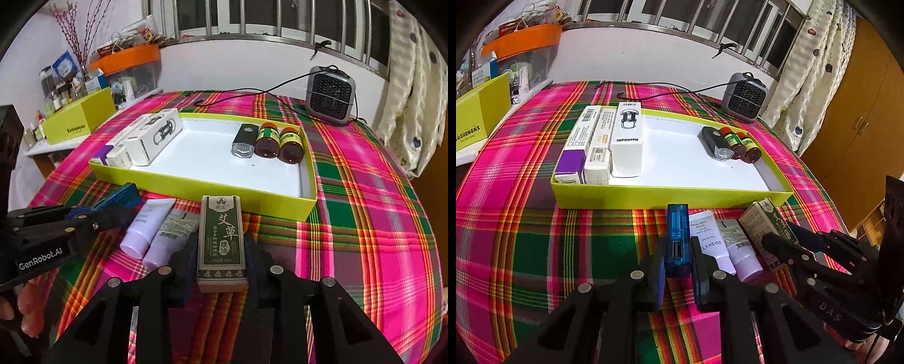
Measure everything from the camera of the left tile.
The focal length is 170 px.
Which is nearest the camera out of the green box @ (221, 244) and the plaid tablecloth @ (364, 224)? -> The green box
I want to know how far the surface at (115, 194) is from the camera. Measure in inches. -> Roughly 5.6 in
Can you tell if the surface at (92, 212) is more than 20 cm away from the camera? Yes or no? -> No
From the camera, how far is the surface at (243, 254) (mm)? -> Roughly 105 mm
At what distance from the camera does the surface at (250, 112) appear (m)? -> Roughly 0.352 m
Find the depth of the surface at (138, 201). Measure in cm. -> Roughly 16.2 cm
